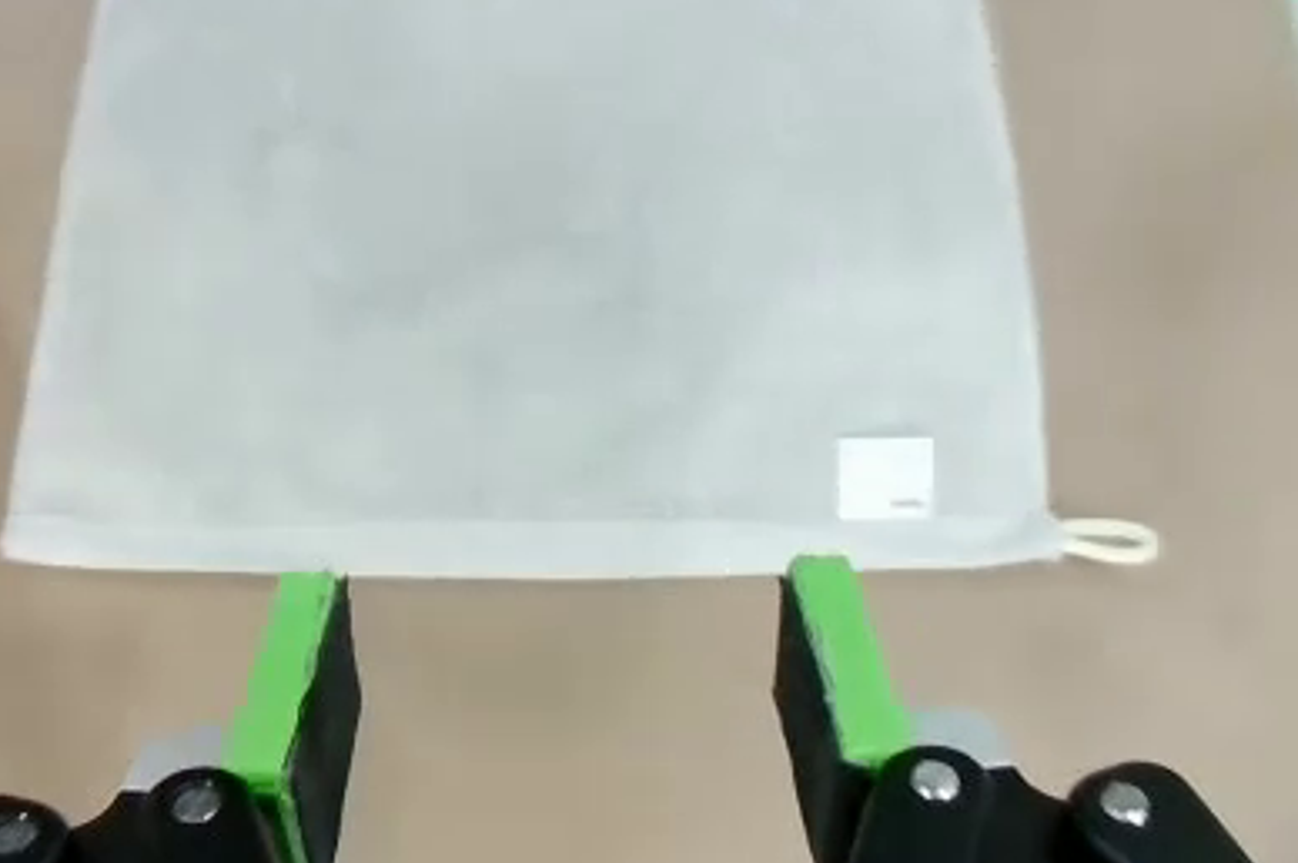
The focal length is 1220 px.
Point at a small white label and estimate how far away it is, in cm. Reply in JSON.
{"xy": [888, 473], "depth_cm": 38.9}
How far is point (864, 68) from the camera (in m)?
0.445
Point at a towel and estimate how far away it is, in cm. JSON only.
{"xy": [540, 145], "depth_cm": 43.6}
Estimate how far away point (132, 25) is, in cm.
46.3
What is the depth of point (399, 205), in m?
0.429
